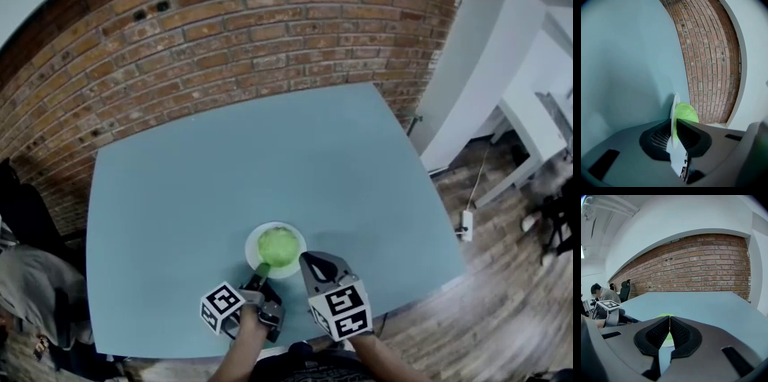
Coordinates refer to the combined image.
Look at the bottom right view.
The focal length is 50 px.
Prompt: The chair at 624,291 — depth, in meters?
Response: 0.822 m

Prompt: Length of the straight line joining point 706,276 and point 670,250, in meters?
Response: 0.539 m

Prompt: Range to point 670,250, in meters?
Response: 0.625 m

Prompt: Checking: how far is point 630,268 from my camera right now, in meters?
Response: 0.966 m

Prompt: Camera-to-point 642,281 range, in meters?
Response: 0.914 m

